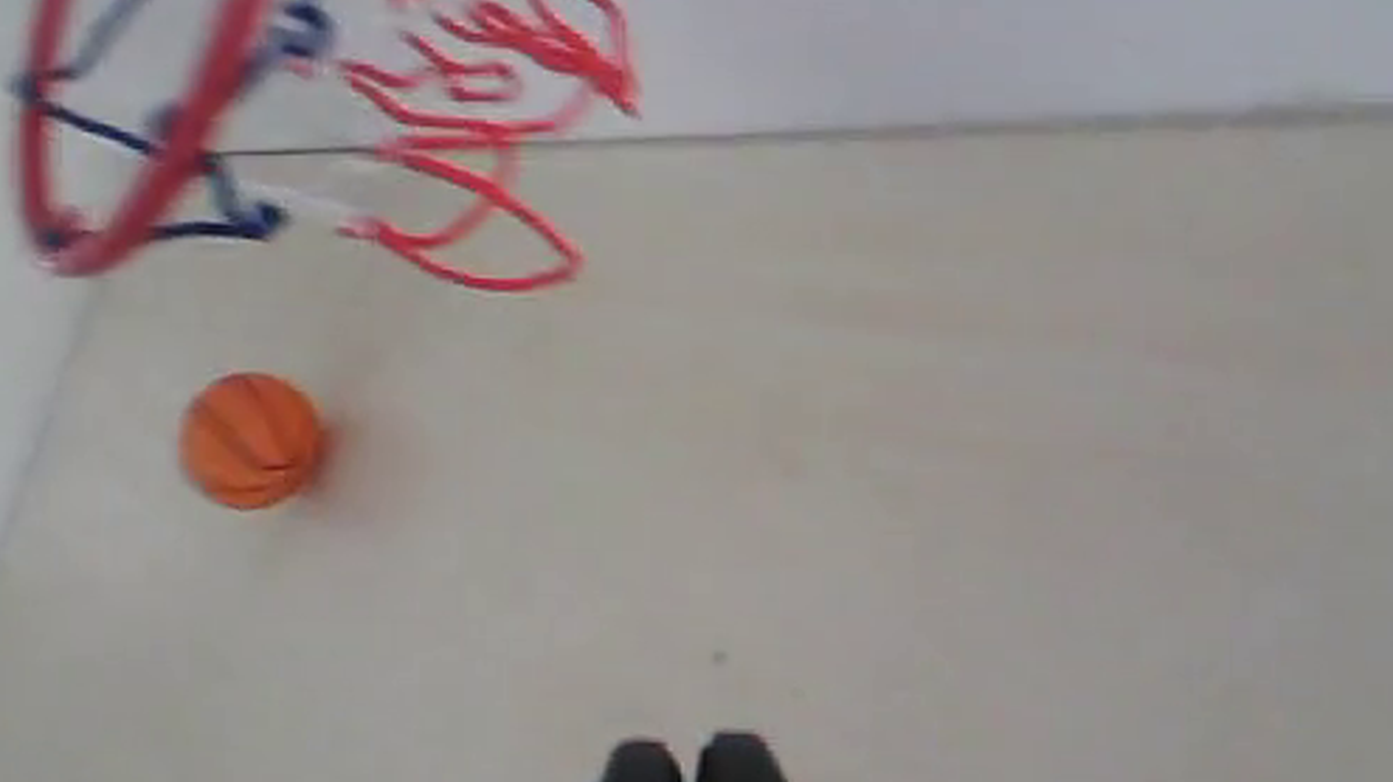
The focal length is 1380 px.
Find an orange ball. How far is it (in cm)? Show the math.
Location: (249, 443)
Edges: (181, 441), (322, 441)
Size in the image = 322 - 181 = 141 px
Actual size ~ 6.3 cm
Depth = focal length * actual size / size in the image = 1380 * 6.3 / 141 = 61.7 cm
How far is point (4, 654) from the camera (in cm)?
84.3
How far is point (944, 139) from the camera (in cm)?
39.2
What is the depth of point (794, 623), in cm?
37.5
